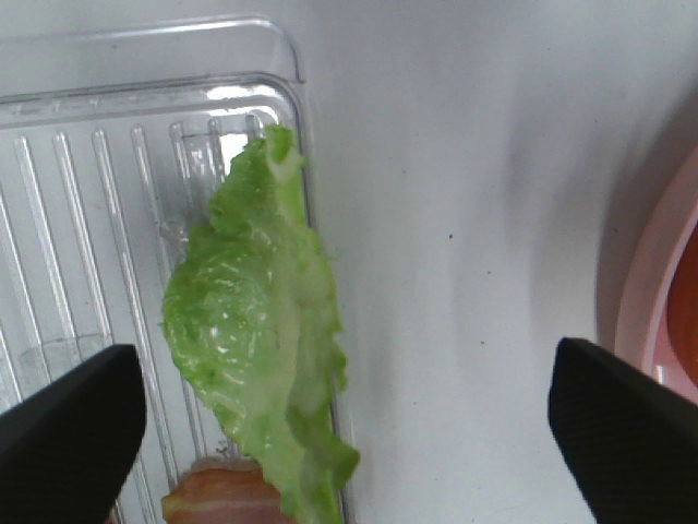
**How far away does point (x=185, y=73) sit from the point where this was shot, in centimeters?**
Maybe 15.5 cm.

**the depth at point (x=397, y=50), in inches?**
It's 6.2 in away.

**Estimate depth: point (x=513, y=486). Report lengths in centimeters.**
The depth is 19.9 cm.

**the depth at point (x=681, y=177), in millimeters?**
154 mm or so.

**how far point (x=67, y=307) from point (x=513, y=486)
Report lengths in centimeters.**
16.7 cm or so.

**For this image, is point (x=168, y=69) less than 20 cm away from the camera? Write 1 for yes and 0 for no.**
1

